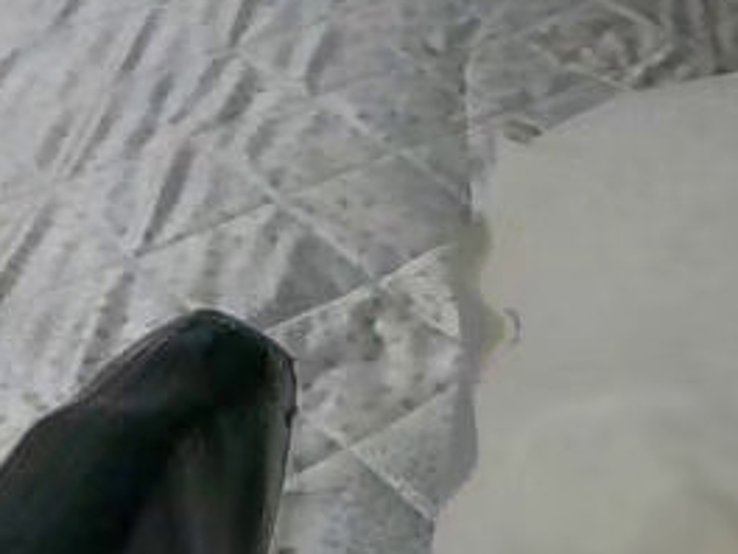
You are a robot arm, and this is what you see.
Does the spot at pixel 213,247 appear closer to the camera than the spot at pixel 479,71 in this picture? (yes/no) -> yes
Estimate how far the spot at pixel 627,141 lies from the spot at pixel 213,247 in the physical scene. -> 10.7 inches
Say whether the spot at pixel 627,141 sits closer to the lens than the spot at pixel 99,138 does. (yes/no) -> yes
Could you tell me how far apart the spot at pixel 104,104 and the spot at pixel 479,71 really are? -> 10.6 inches
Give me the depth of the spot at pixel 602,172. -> 21.5 inches
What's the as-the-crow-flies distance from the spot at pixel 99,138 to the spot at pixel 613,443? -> 20.6 inches
